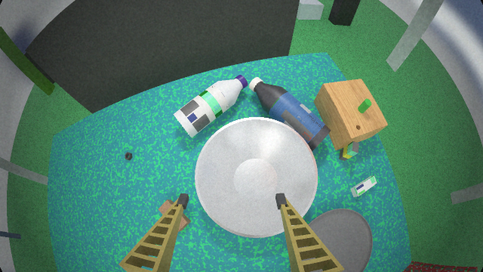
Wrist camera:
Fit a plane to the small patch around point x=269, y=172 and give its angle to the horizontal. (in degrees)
around 0 degrees

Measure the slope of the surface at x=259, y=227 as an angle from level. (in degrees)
around 52 degrees

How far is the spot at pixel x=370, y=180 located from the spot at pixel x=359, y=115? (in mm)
around 133 mm

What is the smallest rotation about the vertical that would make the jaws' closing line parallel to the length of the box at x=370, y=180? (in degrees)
around 18 degrees

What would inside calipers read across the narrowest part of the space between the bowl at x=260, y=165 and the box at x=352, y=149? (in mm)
around 83 mm

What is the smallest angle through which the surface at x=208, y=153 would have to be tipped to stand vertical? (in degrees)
around 36 degrees

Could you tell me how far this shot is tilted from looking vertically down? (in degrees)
around 23 degrees

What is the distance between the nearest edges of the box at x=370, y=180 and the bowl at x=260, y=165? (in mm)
around 109 mm

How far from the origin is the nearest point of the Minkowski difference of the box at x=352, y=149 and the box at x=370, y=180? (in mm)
around 57 mm

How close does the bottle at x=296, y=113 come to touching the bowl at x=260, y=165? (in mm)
around 18 mm

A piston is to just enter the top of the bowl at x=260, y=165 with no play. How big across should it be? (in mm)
around 177 mm

